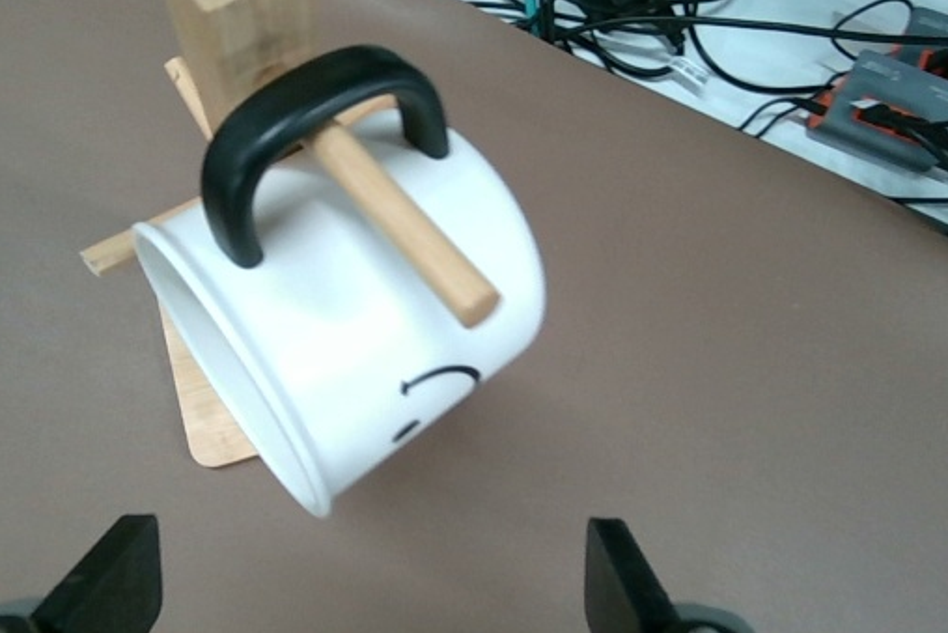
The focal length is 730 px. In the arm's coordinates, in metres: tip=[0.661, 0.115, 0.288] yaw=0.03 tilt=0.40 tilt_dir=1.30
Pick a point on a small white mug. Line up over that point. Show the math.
Small white mug: pixel (323, 342)
Spot straight below the gripper: (345, 525)
Gap right in the image ≈ -0.012 m
Gap up in the image ≈ 0.048 m
Image right, in the arm's axes = (cos(yaw), sin(yaw)) = (cos(0.03), sin(0.03)) = (1.000, 0.030)
Image up, in the arm's axes = (-sin(yaw), cos(yaw)) = (-0.030, 1.000)
Move = gap right · image right + gap up · image up = -0.012 · (1.000, 0.030) + 0.048 · (-0.030, 1.000) = (-0.013, 0.048) m
Goal = tip + move = (0.661, 0.115) + (-0.013, 0.048) = (0.648, 0.163) m
Distance to move = √((-0.013)² + 0.048²) = 0.050 m
Lined up already (within 0.02 m)? 0.050 ≥ 0.02, so no
